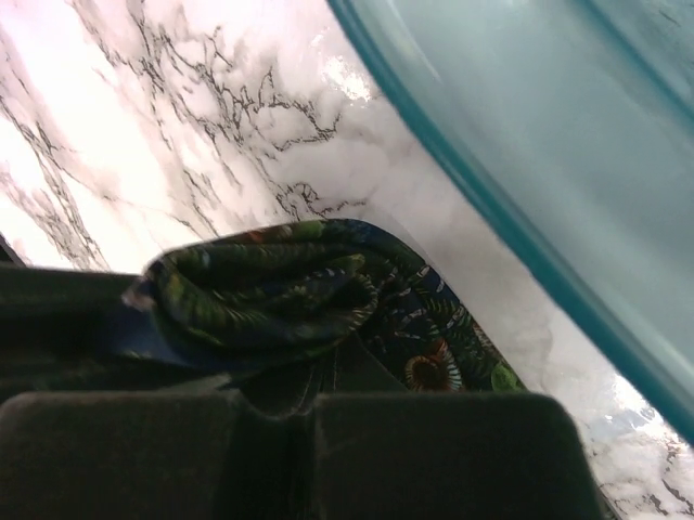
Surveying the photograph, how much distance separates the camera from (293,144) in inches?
5.55

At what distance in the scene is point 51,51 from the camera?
186mm

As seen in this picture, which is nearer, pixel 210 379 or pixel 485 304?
pixel 210 379

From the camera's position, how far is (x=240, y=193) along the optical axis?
15.9 cm

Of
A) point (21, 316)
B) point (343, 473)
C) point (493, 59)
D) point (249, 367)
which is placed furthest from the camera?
point (493, 59)

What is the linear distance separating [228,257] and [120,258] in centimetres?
16.0

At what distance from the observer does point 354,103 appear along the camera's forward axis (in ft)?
0.414

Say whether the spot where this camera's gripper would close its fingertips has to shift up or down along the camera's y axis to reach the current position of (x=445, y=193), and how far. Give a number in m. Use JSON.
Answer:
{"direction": "up", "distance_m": 0.039}

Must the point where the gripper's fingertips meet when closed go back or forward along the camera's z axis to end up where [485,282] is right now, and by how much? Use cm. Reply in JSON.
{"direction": "back", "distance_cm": 2.4}

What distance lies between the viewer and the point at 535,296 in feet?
0.390

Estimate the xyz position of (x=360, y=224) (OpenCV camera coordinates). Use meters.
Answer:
(0.003, -0.012, 0.132)

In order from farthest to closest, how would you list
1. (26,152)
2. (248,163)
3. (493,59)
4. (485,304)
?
(26,152) > (248,163) > (485,304) > (493,59)

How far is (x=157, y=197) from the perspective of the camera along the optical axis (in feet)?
0.601

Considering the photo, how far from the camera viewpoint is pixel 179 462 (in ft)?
0.100

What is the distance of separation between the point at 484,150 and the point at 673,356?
0.072 metres

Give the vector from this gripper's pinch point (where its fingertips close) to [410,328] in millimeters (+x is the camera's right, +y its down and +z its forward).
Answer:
(25, 2, -13)

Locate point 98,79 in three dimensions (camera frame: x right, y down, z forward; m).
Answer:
(-0.106, -0.077, 0.177)

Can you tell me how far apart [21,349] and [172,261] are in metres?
0.025

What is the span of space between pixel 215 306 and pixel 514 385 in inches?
3.81

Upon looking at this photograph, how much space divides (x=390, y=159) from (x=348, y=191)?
0.018 metres

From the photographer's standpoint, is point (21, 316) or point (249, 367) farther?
point (249, 367)

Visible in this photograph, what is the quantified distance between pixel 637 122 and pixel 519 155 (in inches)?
1.01

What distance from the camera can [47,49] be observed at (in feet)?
0.614

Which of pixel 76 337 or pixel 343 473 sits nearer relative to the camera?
pixel 343 473

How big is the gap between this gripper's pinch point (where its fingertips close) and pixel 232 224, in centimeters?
5.5

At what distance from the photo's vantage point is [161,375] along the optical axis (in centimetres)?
7.4

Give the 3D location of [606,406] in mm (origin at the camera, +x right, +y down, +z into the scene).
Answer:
(73, 41, 119)
